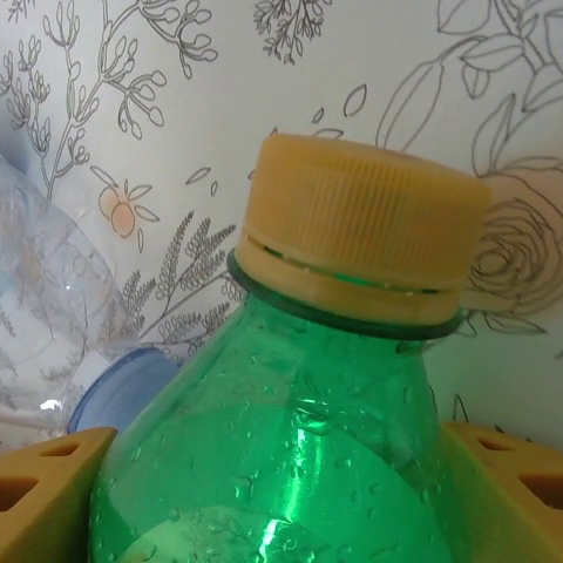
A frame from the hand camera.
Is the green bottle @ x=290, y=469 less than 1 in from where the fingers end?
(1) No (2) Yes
1
